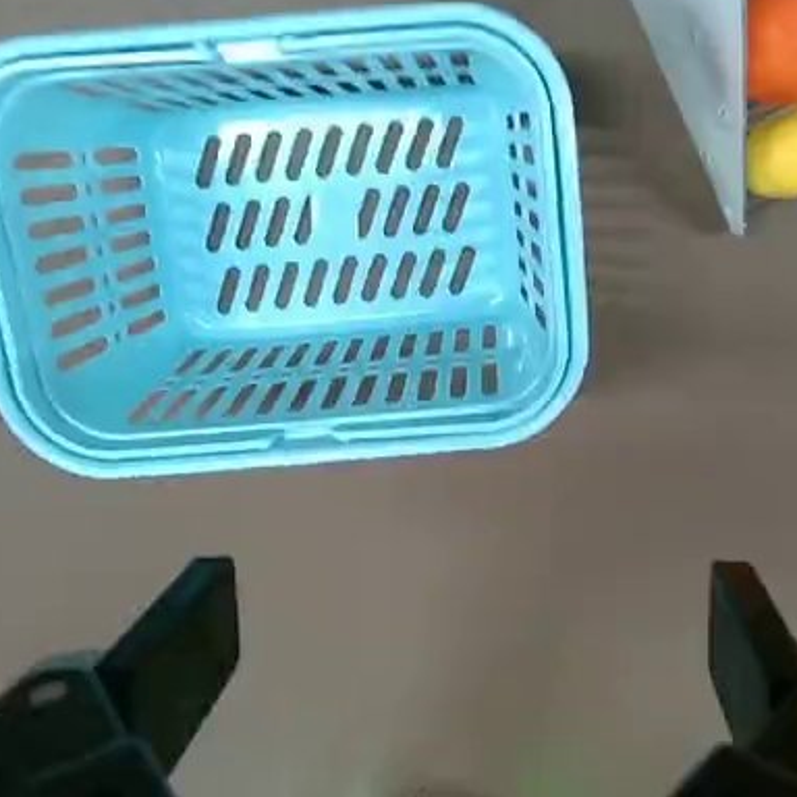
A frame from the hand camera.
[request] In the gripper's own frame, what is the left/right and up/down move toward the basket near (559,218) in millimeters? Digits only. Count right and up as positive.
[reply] 24, 65
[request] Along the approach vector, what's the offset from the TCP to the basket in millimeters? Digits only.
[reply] 277
